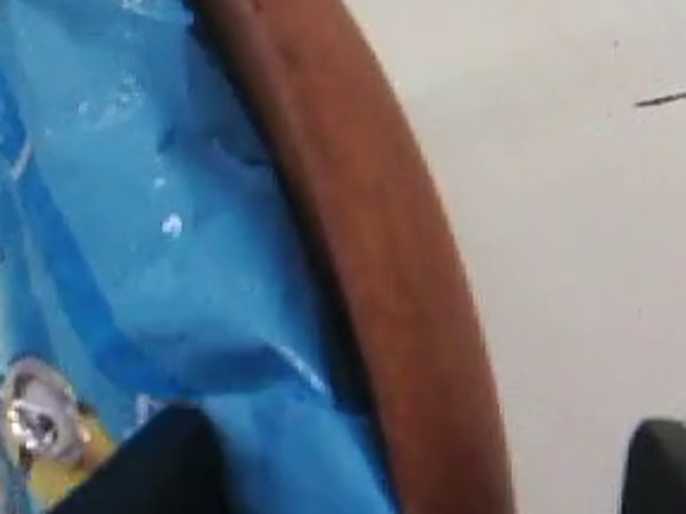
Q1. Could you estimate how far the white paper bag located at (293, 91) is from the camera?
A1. I can't answer that: there isn't a white paper bag in the photo.

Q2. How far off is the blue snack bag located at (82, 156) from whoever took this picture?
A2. Close to 130 millimetres.

